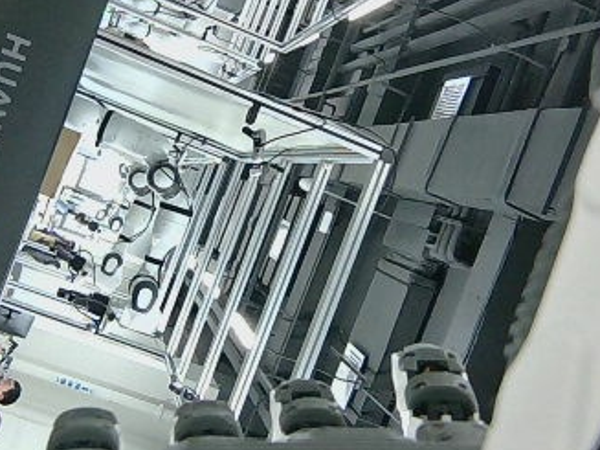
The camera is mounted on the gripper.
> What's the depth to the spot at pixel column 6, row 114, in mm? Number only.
618
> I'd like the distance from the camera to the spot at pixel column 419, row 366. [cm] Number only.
18
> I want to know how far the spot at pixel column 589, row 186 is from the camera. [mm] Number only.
84
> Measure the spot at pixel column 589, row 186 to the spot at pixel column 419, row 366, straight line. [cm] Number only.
10
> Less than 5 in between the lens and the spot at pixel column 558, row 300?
yes
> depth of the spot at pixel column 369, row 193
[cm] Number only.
226
